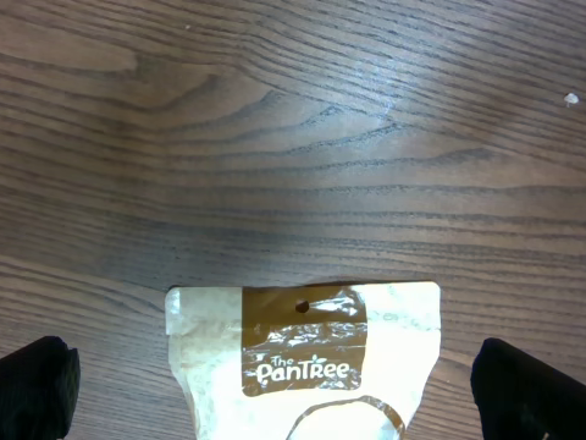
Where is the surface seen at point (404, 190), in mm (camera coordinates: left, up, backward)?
(-59, 16, -216)

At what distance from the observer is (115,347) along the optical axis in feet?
0.75

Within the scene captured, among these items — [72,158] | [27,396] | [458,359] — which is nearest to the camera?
[27,396]

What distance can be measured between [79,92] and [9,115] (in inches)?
1.52

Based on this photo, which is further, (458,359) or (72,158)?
(458,359)

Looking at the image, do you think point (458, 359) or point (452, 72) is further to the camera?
point (458, 359)

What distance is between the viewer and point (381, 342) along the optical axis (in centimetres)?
22.8

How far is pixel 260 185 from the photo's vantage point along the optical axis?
20.8 cm

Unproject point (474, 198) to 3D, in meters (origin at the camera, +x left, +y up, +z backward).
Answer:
(-0.097, 0.011, -0.221)

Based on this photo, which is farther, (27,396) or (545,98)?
(545,98)

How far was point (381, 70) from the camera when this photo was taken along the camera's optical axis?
0.647 ft

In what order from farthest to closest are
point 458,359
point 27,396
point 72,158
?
point 458,359, point 72,158, point 27,396

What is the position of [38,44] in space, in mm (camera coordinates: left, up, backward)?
(122, 84, -179)

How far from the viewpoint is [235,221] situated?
0.21 meters

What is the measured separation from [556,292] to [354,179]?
0.460 feet

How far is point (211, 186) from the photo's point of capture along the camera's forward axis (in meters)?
0.21

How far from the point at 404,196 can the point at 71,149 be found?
0.18 meters

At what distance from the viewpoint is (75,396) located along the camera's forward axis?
93 mm

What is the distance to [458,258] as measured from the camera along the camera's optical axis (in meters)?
0.23

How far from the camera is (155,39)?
184mm

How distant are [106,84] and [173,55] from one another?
3.6 centimetres

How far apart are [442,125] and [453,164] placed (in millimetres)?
22

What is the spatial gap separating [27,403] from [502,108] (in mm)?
227
